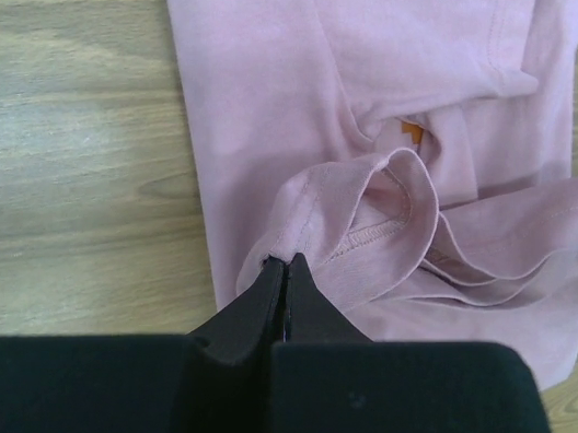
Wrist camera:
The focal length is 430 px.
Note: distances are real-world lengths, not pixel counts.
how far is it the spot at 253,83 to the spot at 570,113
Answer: 7.5in
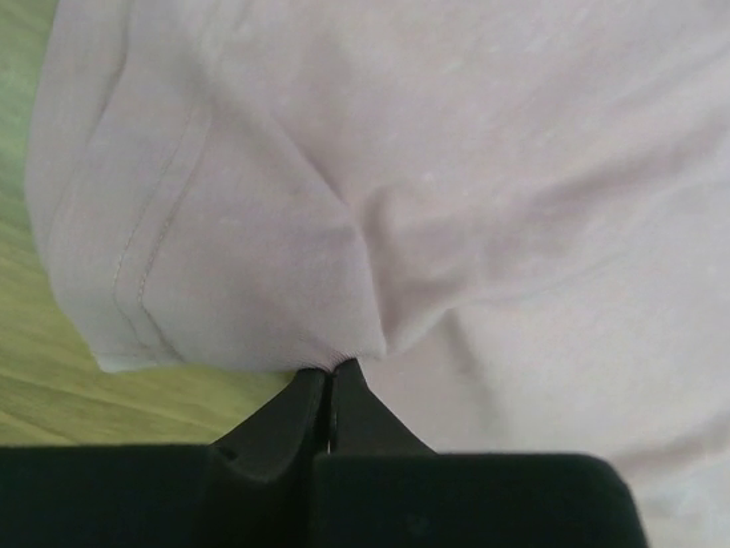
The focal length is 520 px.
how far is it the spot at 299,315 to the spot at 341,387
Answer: 2.3in
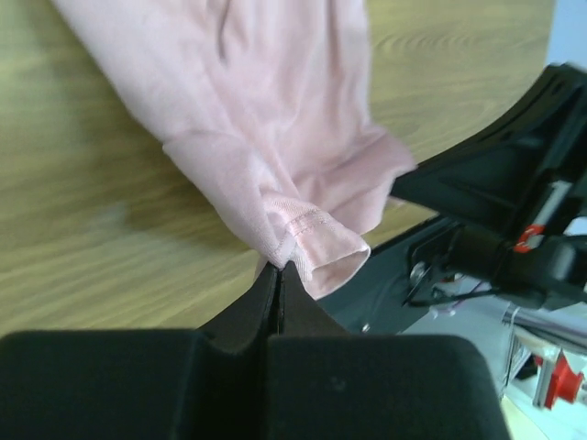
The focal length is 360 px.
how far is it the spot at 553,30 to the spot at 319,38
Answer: 20.3in
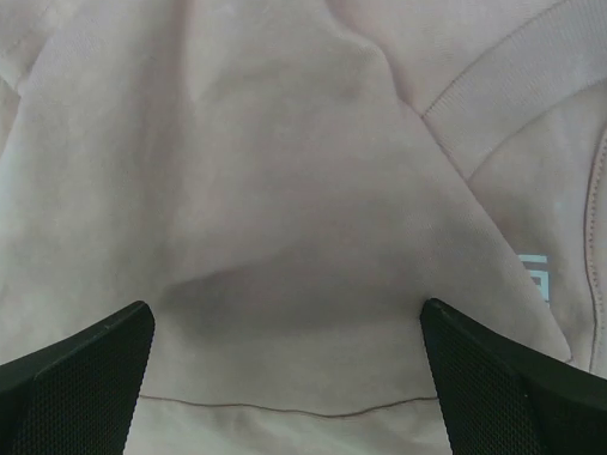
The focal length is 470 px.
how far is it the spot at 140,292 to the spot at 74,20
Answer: 3.5in
